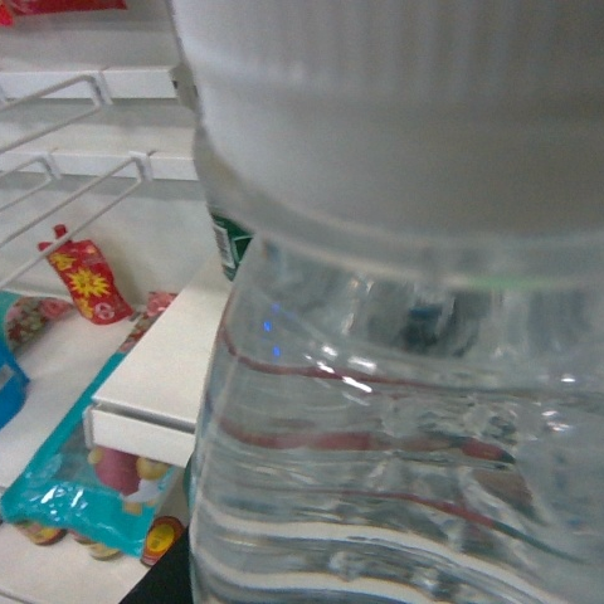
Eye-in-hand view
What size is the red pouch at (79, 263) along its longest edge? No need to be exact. ~0.15 m
